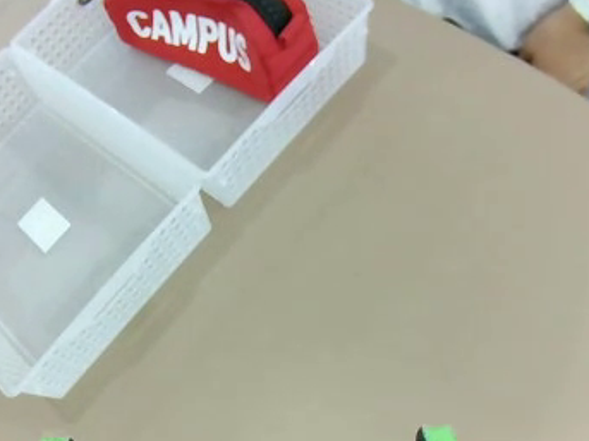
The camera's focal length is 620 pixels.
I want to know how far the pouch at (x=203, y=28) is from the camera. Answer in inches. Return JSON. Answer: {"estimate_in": 21.5}
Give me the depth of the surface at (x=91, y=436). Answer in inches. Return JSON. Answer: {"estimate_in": 17.9}
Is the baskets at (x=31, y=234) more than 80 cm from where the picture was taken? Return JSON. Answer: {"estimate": false}
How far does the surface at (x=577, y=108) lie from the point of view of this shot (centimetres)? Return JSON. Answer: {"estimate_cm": 51.6}
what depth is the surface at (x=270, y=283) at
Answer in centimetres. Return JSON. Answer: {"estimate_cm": 49.0}
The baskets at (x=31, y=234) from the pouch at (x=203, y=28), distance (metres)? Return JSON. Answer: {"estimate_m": 0.248}
